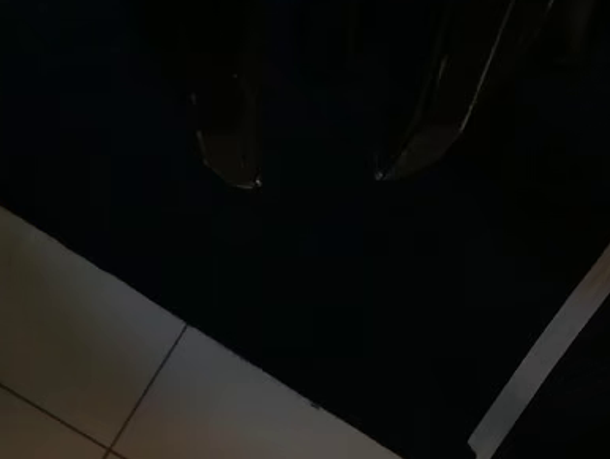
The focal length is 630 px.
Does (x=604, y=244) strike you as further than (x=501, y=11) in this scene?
Yes

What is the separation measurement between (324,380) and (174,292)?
0.19 metres

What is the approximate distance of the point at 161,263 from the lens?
0.66m

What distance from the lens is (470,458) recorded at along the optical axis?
0.69m

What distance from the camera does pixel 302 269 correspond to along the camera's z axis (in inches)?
26.04

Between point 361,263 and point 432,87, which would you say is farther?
point 361,263

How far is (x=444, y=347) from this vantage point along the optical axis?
67.8cm

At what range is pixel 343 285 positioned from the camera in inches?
26.20

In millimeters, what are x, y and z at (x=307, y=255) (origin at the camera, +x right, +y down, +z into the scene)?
(2, 28, 659)

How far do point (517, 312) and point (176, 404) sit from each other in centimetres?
38.2

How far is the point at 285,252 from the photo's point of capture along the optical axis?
2.158 feet

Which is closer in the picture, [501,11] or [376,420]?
[501,11]

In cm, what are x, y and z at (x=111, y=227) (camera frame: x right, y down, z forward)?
(-20.4, -0.2, 65.0)

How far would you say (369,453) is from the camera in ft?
2.28

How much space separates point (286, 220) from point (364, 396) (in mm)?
210

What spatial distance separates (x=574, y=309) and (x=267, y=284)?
324 millimetres

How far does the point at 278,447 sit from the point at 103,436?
0.651 feet

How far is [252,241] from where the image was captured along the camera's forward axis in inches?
25.79

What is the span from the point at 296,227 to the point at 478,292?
203 mm

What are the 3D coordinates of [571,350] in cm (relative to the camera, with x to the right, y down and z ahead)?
(28.2, 12.9, 68.2)

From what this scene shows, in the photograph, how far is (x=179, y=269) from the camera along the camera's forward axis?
658mm
